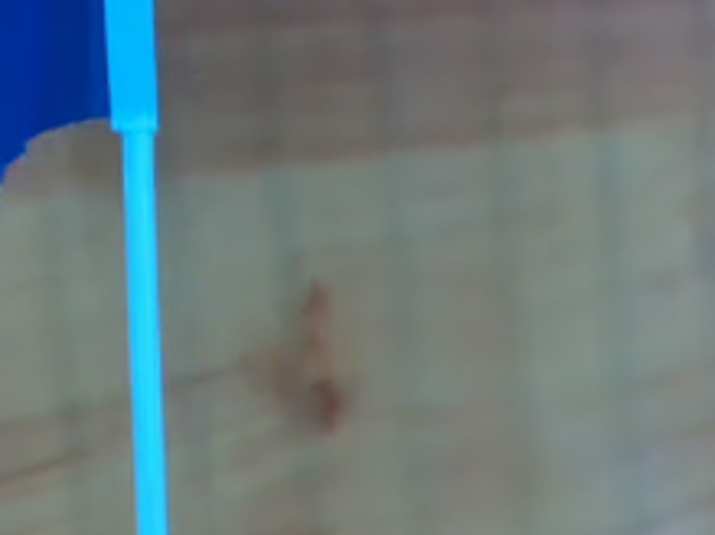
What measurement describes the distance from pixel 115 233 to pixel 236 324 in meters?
0.053

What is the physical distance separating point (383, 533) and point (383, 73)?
162mm

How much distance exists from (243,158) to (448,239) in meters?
0.080

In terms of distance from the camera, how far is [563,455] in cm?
54.6

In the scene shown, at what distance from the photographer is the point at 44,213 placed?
491 millimetres

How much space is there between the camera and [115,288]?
0.497 meters

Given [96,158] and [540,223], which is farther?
[540,223]

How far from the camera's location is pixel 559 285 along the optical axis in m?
0.546

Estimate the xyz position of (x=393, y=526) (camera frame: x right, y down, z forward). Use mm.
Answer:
(13, 93, 527)

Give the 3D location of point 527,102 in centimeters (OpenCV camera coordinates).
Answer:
(5.9, -5.8, 54.2)

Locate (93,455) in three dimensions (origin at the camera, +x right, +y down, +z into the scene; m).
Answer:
(-0.090, 0.064, 0.494)

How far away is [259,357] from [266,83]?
9.5 centimetres

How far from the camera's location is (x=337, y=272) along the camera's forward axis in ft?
1.711

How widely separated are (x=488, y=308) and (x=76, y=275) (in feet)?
0.487

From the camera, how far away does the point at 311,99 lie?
51.9 centimetres

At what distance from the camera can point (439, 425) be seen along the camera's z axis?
532 mm

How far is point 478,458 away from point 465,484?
11mm

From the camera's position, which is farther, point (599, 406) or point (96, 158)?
point (599, 406)

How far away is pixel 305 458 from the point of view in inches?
20.36

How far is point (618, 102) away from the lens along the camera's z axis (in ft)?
1.813
